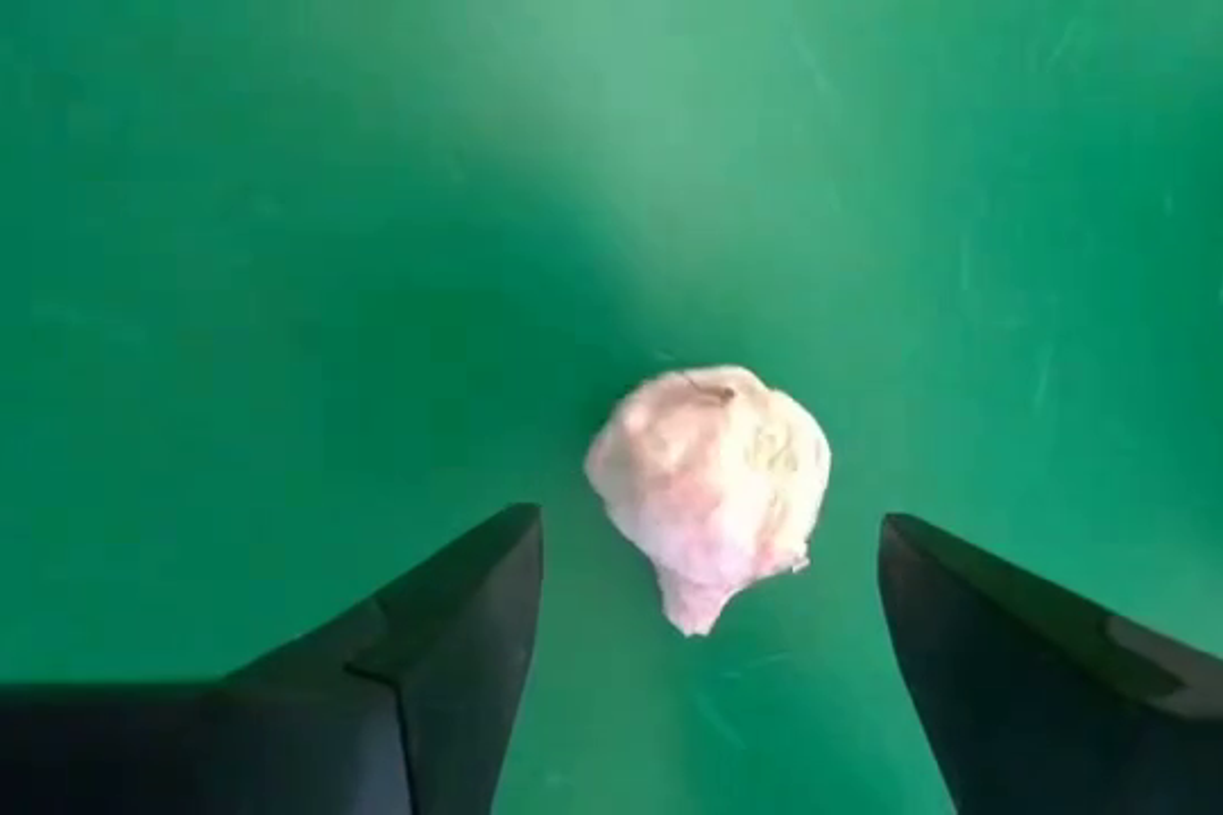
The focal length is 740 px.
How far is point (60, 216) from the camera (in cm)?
13.4
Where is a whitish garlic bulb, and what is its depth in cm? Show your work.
Location: (710, 449)
Opposite edges: (660, 376), (772, 573)
Size in pixels = sqrt((772 - 660)**2 + (573 - 376)**2) = 227 px
True size ~ 4.0 cm
Distance = focal length * true size / size in pixels = 740 * 4.0 / 227 = 13.0 cm
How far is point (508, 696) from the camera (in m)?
0.088
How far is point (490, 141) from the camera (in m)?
0.141
